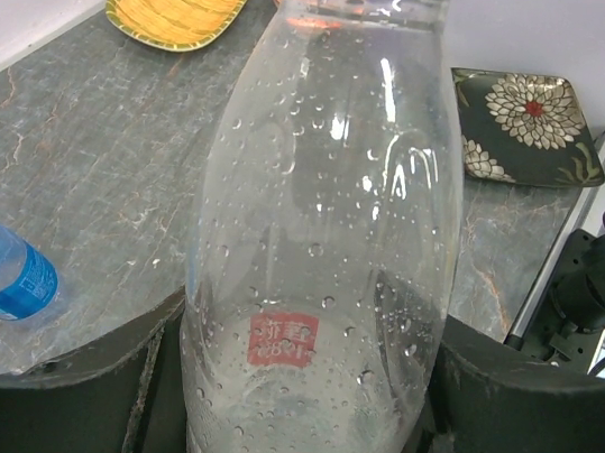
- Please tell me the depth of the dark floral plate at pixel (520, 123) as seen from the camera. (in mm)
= 610
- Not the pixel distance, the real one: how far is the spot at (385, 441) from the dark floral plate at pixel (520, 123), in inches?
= 24.7
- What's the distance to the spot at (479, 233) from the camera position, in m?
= 0.533
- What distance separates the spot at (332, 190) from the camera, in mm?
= 75
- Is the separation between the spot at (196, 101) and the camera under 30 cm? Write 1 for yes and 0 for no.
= 0
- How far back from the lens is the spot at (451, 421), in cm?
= 7.7
